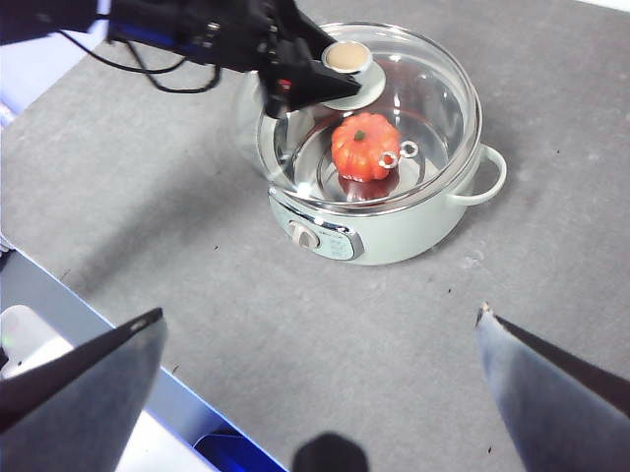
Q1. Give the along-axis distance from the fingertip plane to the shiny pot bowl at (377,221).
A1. 28.2 centimeters

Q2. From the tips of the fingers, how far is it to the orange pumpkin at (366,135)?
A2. 37.3 centimeters

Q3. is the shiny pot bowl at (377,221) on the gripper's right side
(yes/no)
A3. yes

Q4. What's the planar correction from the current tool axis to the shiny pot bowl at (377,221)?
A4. right by 5.3 centimeters, down by 6.9 centimeters

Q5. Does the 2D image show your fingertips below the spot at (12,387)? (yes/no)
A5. no

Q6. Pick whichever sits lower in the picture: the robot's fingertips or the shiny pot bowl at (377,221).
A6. the robot's fingertips

